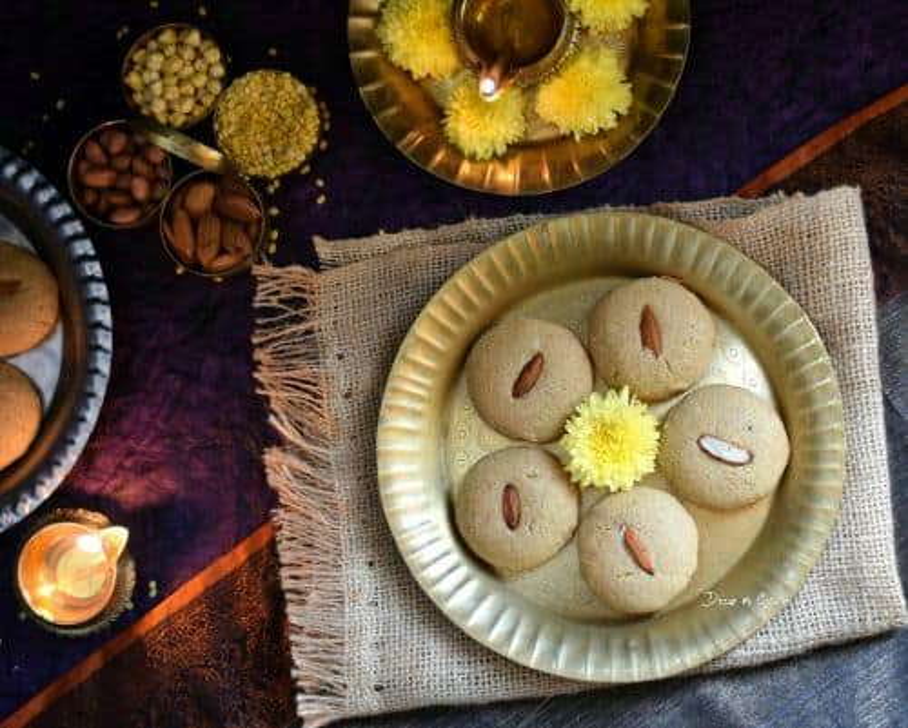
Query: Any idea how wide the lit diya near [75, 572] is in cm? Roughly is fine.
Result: 5
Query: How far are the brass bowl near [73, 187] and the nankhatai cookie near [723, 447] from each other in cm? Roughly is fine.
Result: 30
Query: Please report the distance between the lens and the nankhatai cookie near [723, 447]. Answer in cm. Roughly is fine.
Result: 82
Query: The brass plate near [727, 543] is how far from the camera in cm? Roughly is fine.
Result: 84
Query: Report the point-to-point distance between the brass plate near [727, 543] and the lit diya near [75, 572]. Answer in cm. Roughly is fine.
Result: 28
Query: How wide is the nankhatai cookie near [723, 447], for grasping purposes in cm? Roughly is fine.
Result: 5
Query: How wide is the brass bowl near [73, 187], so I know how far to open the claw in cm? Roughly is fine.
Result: 5
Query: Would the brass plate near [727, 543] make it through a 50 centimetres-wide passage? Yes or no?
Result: Yes
